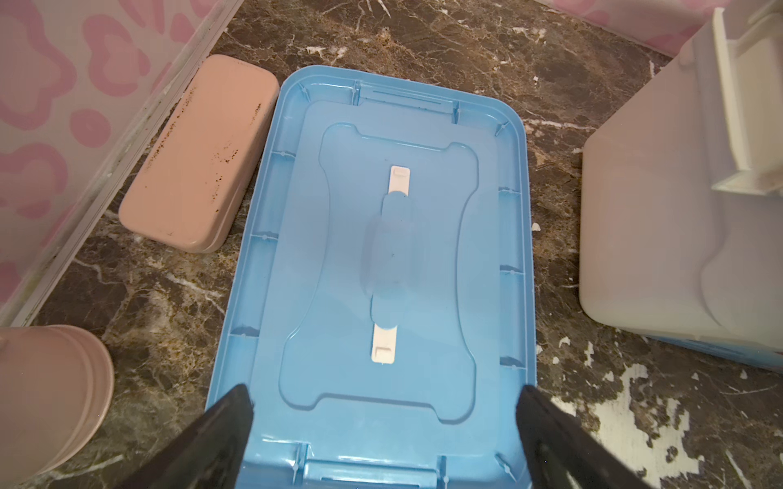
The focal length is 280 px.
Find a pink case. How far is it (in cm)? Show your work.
Pixel: (199, 156)
Edges: (164, 243), (241, 60)
Apparent size = sqrt((241 - 164)^2 + (243 - 60)^2) = 199 px
Actual size ≈ 16.4 cm
Depth = focal length * actual size / apparent size = 280 * 16.4 / 199 = 23.1 cm
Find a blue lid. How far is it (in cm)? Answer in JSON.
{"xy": [381, 262], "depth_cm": 24.1}
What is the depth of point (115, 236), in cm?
22.9
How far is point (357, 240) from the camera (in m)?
0.244
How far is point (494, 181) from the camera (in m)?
0.274
